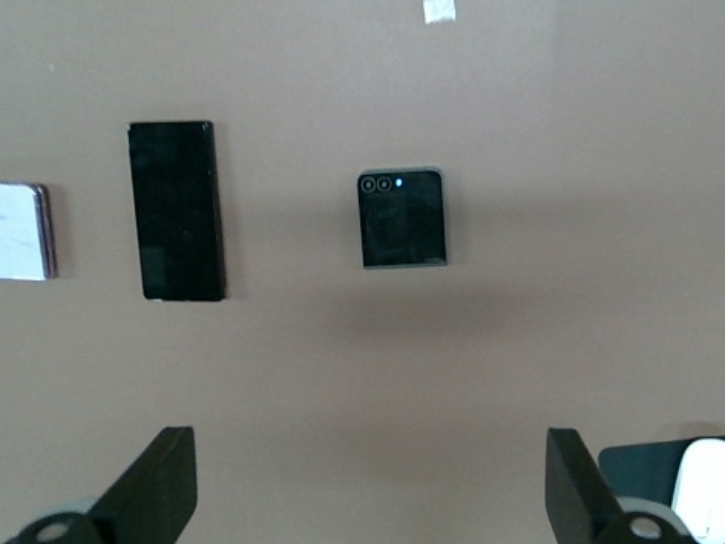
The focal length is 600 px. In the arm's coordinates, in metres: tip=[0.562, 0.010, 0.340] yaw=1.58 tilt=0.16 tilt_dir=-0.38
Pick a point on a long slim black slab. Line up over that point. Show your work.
Long slim black slab: at (180, 212)
Going straight down, the gripper lands at: (420, 198)
Offset right in the picture ~ -0.206 m
Offset up in the picture ~ -0.010 m
Picture right, in the arm's axes = (cos(yaw), sin(yaw)) = (cos(1.58), sin(1.58)) = (-0.009, 1.000)
Picture up, in the arm's axes = (-sin(yaw), cos(yaw)) = (-1.000, -0.009)
Move = offset right * picture right + offset up * picture up = -0.206 * (-0.009, 1.000) + (-0.010) * (-1.000, -0.009) = (0.012, -0.206) m
Target = tip + move = (0.562, 0.010) + (0.012, -0.206) = (0.574, -0.196) m
Length of the move = sqrt(0.012**2 + (-0.206)**2) = 0.206 m
Lined up to begin with (within 0.02 m)? 0.206 >= 0.02, so no
